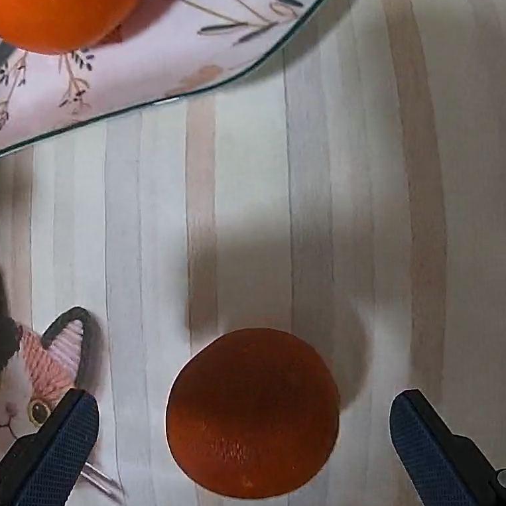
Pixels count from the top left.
For my lab report, what is the width of the round loose orange, in cm? Tell me briefly. Width-wise, the round loose orange comes in at 5.3 cm.
Say which is nearer to the lens: the oval floral plate or the round loose orange. Answer in a sentence. Of the round loose orange and the oval floral plate, the one nearer the lens is the round loose orange.
What's the camera depth reading for the striped cat-print tablecloth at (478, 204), in cm? Answer in a sentence. The striped cat-print tablecloth lies at roughly 13.4 cm from the camera.
